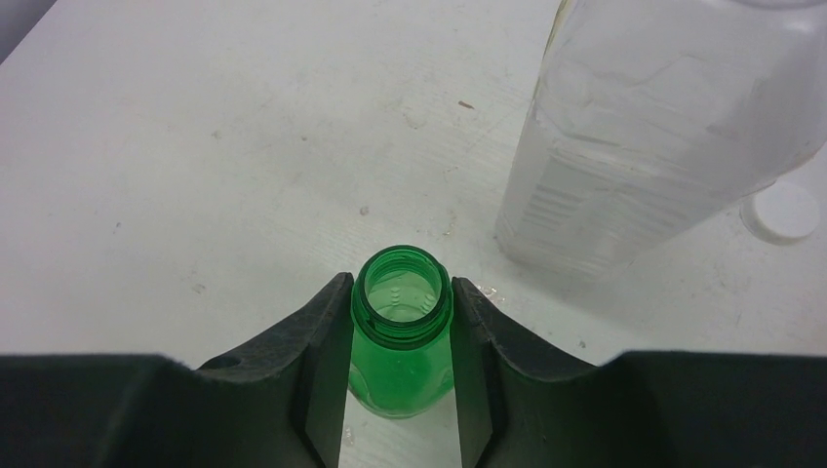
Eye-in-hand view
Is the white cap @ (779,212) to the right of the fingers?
yes
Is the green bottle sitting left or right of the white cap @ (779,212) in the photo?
left
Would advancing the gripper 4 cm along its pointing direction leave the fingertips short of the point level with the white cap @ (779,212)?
yes
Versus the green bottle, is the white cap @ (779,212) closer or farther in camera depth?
farther
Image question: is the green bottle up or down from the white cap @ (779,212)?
down
